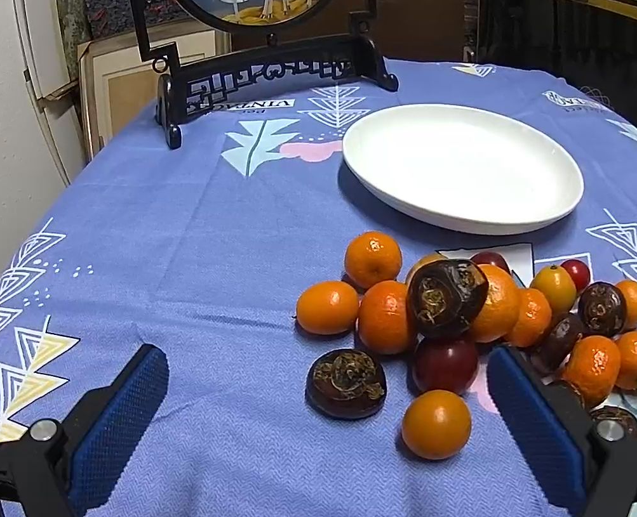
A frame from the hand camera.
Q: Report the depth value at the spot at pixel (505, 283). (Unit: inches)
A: 8.5 inches
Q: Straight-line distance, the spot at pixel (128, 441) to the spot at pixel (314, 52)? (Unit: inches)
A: 25.7 inches
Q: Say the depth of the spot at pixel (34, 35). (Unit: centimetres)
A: 98.4 centimetres
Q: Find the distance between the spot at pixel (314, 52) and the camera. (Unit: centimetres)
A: 60.1 centimetres
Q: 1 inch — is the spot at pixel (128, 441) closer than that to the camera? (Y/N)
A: N
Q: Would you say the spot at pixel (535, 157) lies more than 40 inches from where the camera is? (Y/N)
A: N
